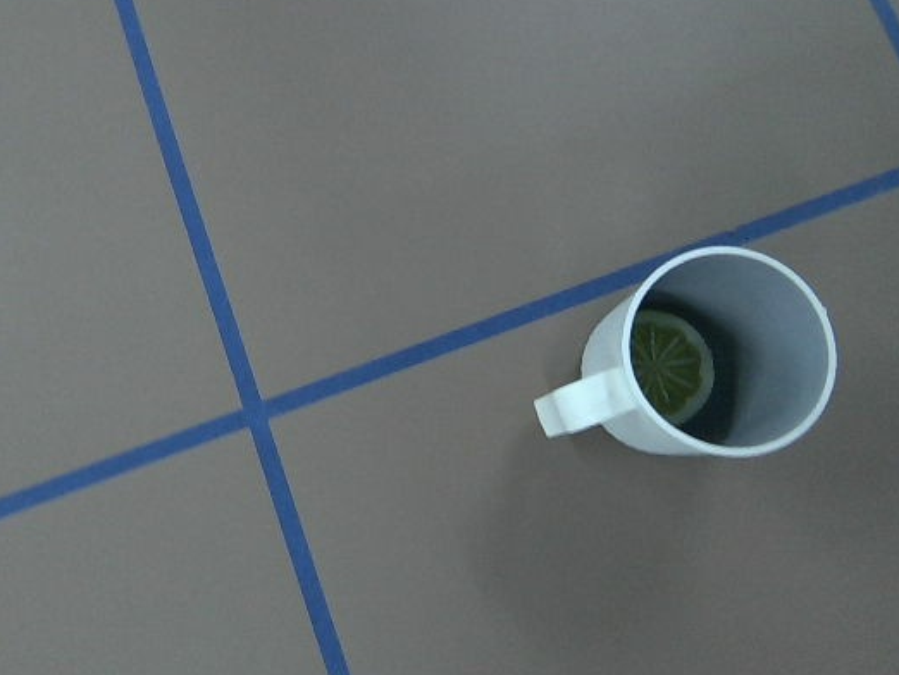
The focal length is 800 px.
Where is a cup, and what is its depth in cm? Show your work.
Position in the image: (756, 315)
Opposite edges: (682, 453), (692, 250)
Apparent size = √((692 - 682)² + (453 - 250)²) = 203 px
Physical size ≈ 8.3 cm
Distance from the camera = focal length × physical size / apparent size = 800 × 8.3 / 203 = 32.7 cm
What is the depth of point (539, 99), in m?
0.44
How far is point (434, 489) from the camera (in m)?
0.40
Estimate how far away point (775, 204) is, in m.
0.43
